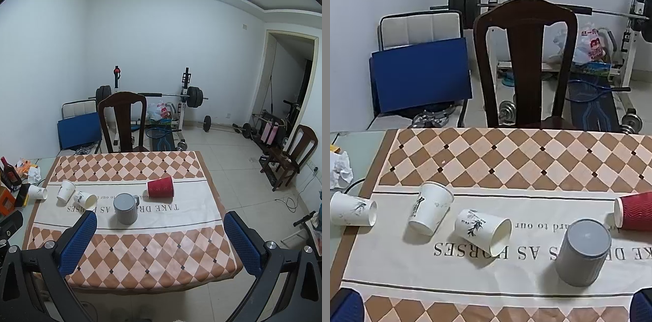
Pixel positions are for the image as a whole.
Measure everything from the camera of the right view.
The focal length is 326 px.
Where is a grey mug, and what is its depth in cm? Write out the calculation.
Location: (583, 252)
Endpoints: (561, 243), (604, 262)
Size in pixels = √((604 − 561)² + (262 − 243)²) = 47 px
Real size ≈ 7.3 cm
Depth = focal length × real size ÷ size in pixels = 326 × 7.3 ÷ 47 = 50.6 cm
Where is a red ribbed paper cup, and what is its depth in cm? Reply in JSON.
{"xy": [644, 210], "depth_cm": 55.3}
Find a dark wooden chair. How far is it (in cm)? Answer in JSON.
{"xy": [526, 59], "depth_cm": 115.2}
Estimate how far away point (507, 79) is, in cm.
230.5
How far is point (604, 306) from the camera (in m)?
0.499
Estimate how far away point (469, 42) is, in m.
2.161
